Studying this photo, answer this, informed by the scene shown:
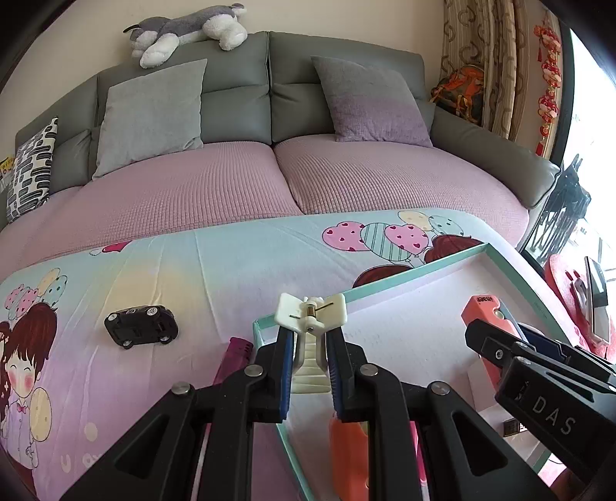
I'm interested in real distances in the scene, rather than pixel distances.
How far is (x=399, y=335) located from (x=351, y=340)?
4.3 centimetres

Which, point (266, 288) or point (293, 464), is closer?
point (293, 464)

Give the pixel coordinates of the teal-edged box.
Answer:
[512, 270]

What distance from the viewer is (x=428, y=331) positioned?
18.5 cm

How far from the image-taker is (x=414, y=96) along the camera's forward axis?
811 millimetres

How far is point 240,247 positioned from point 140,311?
0.445ft

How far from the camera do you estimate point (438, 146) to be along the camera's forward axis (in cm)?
83.0

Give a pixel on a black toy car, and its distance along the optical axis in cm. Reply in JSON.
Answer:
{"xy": [141, 326], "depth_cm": 15.7}

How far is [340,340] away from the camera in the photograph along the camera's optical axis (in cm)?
9.7

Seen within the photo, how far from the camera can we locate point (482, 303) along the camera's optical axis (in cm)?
12.7

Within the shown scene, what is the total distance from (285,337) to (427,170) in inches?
22.52

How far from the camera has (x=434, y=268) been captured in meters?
0.21

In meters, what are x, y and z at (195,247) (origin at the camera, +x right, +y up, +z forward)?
(-0.134, 0.022, 0.262)

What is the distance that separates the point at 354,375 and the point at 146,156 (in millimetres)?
767

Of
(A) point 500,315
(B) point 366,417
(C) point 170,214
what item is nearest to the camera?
(B) point 366,417

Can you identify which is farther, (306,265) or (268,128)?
(268,128)

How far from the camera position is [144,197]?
14.44 inches

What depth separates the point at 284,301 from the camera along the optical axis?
0.387 ft

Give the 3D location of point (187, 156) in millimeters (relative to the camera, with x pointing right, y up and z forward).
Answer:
(-322, 294, 531)
